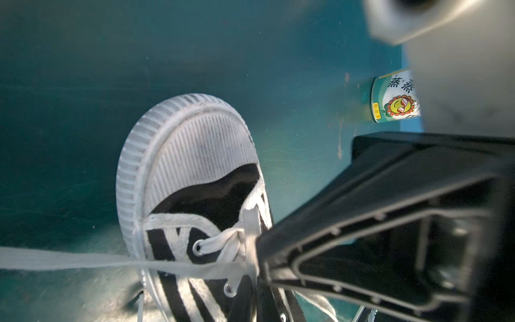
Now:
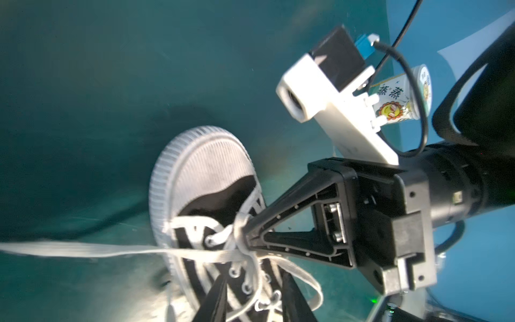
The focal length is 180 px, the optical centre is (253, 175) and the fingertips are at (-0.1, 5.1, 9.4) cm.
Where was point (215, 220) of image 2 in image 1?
[207, 219]
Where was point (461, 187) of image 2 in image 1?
out of view
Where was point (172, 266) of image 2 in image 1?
[143, 281]
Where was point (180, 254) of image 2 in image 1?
[156, 267]
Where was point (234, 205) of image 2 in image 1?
[233, 202]
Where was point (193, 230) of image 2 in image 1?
[175, 232]
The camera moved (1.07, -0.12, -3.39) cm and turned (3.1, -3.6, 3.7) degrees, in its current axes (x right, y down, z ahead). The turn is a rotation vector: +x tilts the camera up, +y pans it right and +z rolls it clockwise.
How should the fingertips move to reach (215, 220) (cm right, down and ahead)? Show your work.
Match in image 1: (207, 219)
Lens distortion: small, but non-square pixels can throw off triangulation
Depth by eye ≈ 13.8 cm
Right of the camera ≈ -2.9 cm
Down from the camera ≈ 3.2 cm
Offset = (right, down, depth) − fingertips = (-2.9, 3.2, 13.8) − (-0.1, 5.1, 9.4) = (-2.8, -1.9, 4.4) cm
Would the fingertips close on that exact spot? no
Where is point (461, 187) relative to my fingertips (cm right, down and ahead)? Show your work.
Match in image 1: out of view, so can't triangulate
Depth by eye ≈ 11.1 cm
Right of the camera = (x − centre x) × depth ÷ focal length = (461 − 253) × 11.1 ÷ 180 = 12.8 cm
Down from the camera = (y − centre y) × depth ÷ focal length = (187 − 175) × 11.1 ÷ 180 = 0.7 cm
Offset = (right, down, depth) − fingertips = (12.8, 0.7, 11.1) − (-0.1, 5.1, 9.4) = (12.9, -4.4, 1.7) cm
Would the fingertips close on that exact spot? no
